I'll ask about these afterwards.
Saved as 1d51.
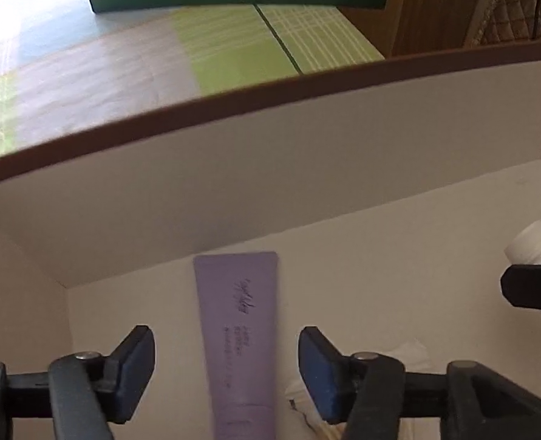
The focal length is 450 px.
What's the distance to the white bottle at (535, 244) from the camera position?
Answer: About 0.167m.
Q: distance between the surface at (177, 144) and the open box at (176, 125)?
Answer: About 0.009m.
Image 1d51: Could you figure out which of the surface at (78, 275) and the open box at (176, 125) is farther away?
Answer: The surface at (78, 275).
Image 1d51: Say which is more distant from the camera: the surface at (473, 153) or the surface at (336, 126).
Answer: The surface at (473, 153).
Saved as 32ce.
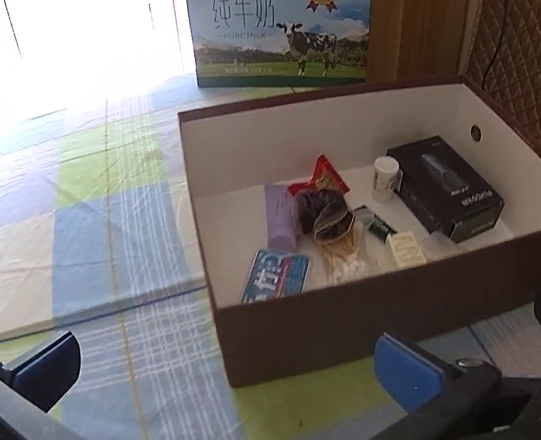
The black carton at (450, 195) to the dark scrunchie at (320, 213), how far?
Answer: About 0.138m.
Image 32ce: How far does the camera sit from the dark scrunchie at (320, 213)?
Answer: About 0.431m.
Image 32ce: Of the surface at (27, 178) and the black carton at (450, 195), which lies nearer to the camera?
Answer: The black carton at (450, 195).
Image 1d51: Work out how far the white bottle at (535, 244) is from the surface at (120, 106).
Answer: About 0.276m.
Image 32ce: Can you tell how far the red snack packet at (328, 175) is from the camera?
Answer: About 0.481m.
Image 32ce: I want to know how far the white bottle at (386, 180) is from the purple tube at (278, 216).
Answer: About 0.124m.
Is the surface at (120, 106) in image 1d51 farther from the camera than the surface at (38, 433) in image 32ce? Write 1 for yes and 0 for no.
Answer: 1
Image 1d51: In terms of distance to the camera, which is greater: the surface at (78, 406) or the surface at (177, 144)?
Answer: The surface at (177, 144).
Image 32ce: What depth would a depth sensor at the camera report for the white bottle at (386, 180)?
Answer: About 0.471m.
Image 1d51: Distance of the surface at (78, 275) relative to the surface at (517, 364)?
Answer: About 0.245m.
